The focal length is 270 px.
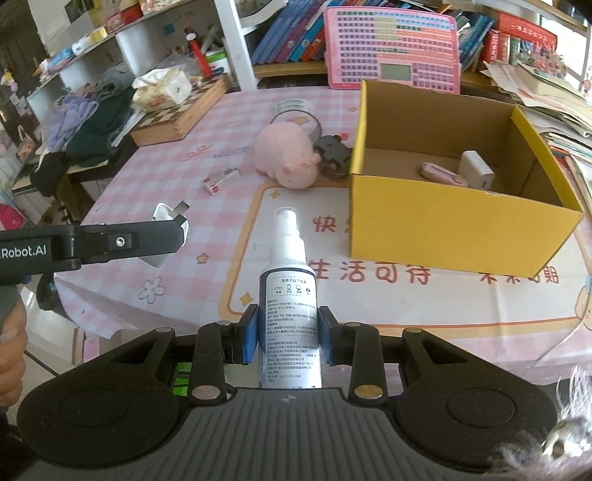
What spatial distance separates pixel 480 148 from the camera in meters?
0.33

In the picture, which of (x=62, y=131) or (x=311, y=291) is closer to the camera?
(x=311, y=291)

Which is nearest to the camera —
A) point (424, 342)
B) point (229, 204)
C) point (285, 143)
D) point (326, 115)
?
point (424, 342)

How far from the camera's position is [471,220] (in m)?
0.20

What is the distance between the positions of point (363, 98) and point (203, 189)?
269mm

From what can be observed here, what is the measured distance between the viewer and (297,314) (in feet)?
0.41

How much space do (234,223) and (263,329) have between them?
0.818 feet

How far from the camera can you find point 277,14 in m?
0.53

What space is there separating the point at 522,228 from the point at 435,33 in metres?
0.54

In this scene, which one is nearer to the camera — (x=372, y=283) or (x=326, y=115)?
(x=372, y=283)

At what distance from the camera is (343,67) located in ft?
1.74

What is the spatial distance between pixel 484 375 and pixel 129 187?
0.57m

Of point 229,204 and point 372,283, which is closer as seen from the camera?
point 372,283

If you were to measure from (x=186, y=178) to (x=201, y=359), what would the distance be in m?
0.43

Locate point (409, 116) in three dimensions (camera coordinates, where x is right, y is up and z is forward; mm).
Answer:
(177, 186, 336)

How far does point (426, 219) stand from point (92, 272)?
0.45 m

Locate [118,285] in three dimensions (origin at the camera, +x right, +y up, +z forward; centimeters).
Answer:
(-23.2, -5.4, 33.2)

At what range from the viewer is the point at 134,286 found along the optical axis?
325 millimetres

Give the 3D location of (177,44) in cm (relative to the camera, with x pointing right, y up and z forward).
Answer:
(-40.4, 75.6, 77.0)

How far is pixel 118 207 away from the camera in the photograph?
438mm

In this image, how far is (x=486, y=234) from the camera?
0.20m

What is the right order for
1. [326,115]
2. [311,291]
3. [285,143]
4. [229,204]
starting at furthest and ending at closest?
[326,115], [229,204], [285,143], [311,291]

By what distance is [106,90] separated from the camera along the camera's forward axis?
56.4 cm
